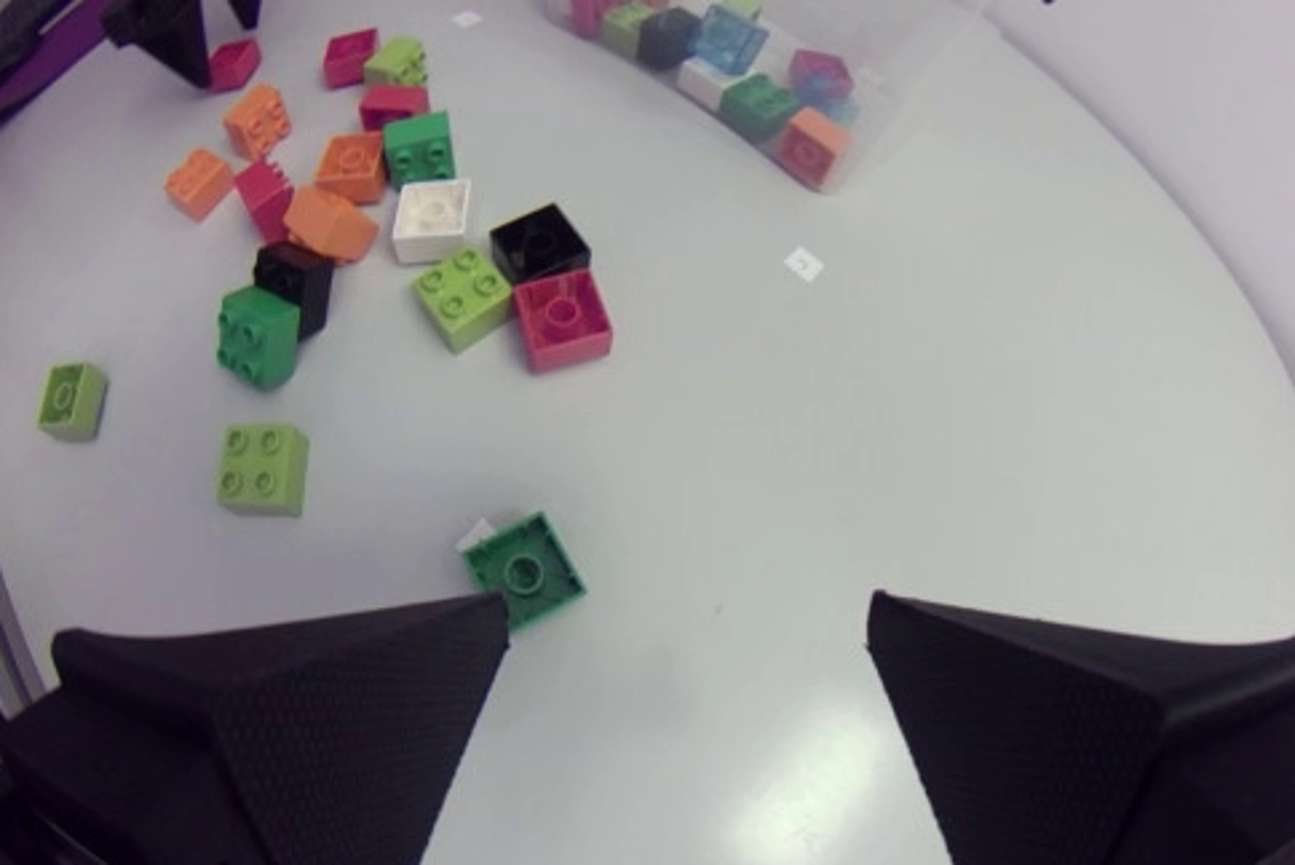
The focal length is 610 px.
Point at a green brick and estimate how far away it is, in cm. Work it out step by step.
Pixel: (520, 566)
Opposite edges: (501, 531), (545, 614)
Size in the image = √((545 − 501)² + (614 − 531)²) = 94 px
Physical size ≈ 3.2 cm
Distance from the camera = focal length × physical size / size in the image = 610 × 3.2 / 94 = 20.8 cm
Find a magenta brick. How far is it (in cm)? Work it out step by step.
Pixel: (563, 322)
Opposite edges: (523, 330), (604, 310)
Size in the image = √((604 − 523)² + (330 − 310)²) = 83 px
Physical size ≈ 3.3 cm
Distance from the camera = focal length × physical size / size in the image = 610 × 3.3 / 83 = 24.3 cm
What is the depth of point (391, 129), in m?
0.228
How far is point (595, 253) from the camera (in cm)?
26.3
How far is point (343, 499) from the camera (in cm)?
20.5
